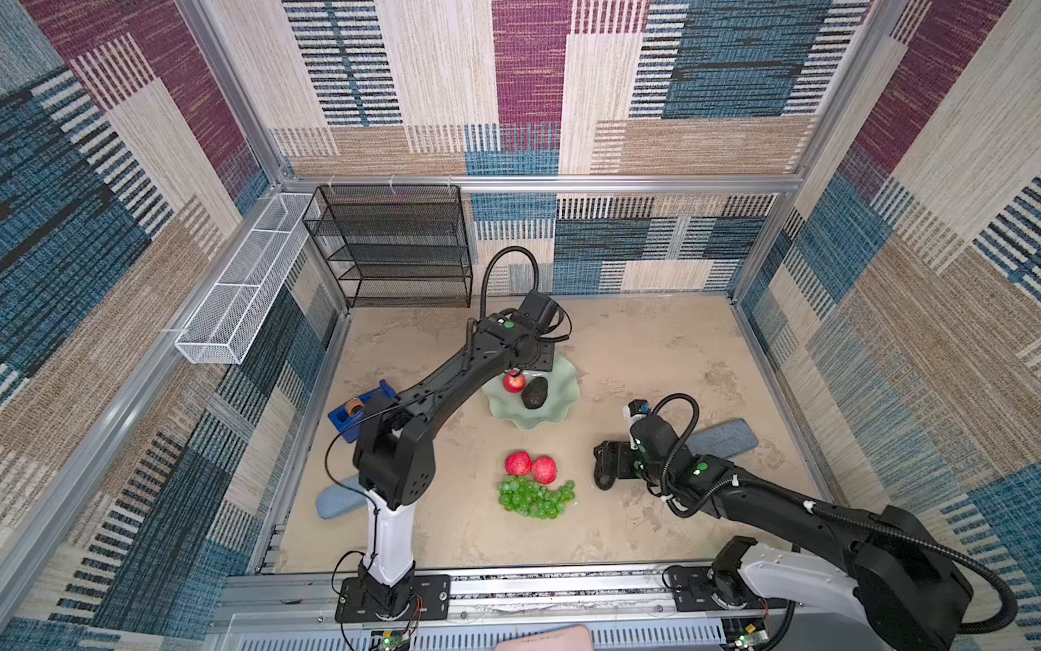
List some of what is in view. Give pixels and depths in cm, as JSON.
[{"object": "green fake grape bunch", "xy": [522, 494], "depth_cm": 82.7}, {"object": "black mesh shelf rack", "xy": [389, 245], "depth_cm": 113.1}]
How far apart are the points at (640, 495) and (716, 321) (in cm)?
57.9
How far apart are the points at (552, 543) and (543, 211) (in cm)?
77.2
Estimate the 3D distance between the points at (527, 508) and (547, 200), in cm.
71.7
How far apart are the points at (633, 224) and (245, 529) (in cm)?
112.8
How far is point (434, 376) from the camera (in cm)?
55.7
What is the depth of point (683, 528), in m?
0.827
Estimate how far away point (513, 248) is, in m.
0.759
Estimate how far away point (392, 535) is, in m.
0.576
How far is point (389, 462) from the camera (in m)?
0.511
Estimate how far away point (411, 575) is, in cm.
67.7
